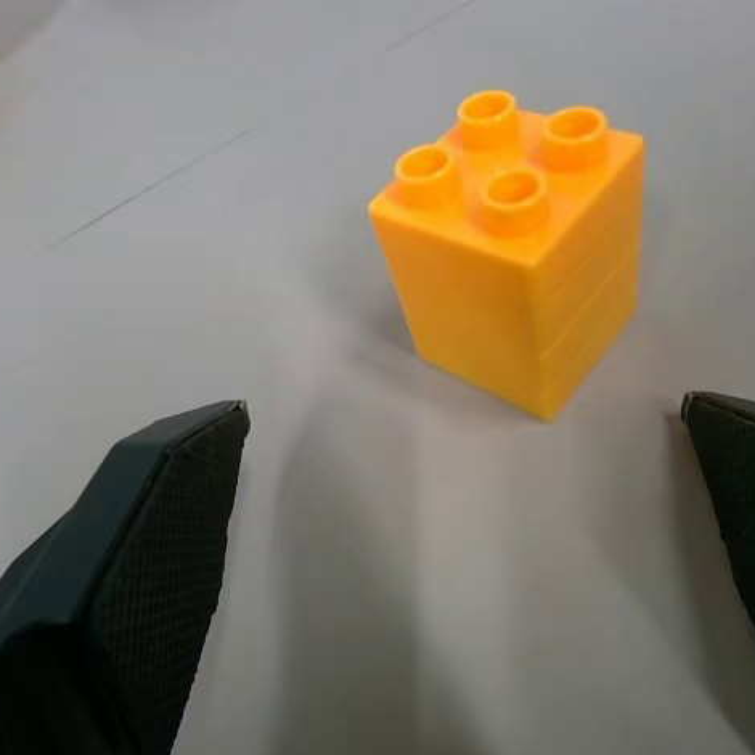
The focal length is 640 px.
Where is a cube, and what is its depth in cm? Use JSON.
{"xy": [516, 251], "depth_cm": 8.2}
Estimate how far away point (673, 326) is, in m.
0.112
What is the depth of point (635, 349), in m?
0.111
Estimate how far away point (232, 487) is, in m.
0.089
